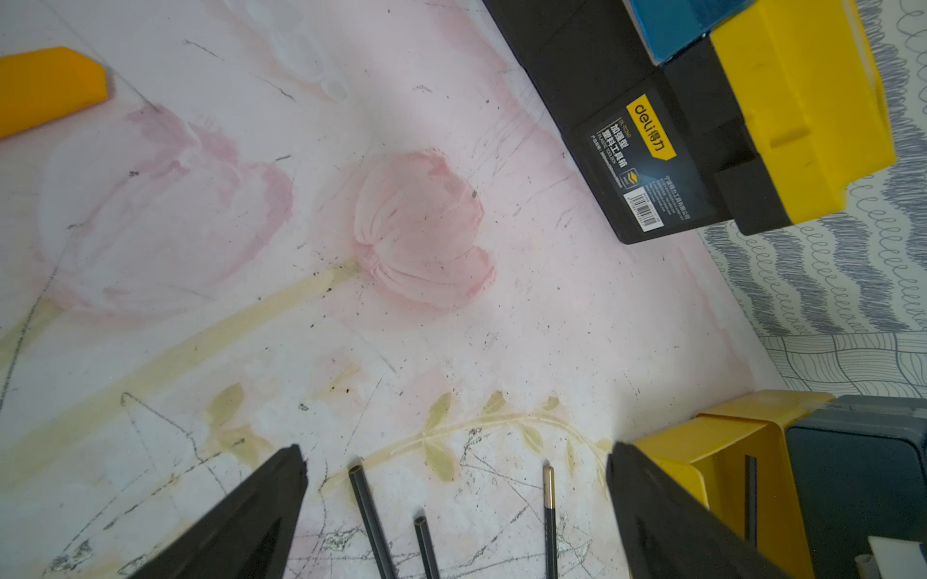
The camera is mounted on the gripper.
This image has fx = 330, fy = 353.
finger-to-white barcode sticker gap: 11.8 inches
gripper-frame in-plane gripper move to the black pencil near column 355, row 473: left 2.1 inches / down 2.9 inches
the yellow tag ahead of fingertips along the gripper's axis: 9.1 inches
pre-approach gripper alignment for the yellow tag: right 5.9 inches / up 3.3 inches
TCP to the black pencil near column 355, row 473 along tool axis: 1.9 inches
